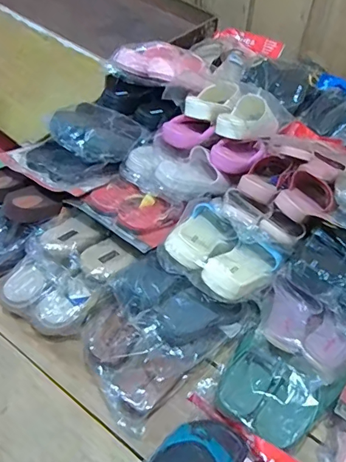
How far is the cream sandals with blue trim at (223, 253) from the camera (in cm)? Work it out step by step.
Opposite edges: (189, 213), (266, 288)
Actual size ~ 18.8 cm
Size in pixels = sqrt((266 - 189)**2 + (288 - 213)**2) = 107 px
Focal length ~ 440 px
Depth = focal length * actual size / size in pixels = 440 * 18.8 / 107 = 77.3 cm
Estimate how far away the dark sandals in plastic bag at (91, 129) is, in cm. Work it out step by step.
Opposite edges: (53, 113), (130, 151)
Actual size ~ 18.8 cm
Size in pixels = sqrt((130 - 53)**2 + (151 - 113)**2) = 86 px
Depth = focal length * actual size / size in pixels = 440 * 18.8 / 86 = 96.2 cm
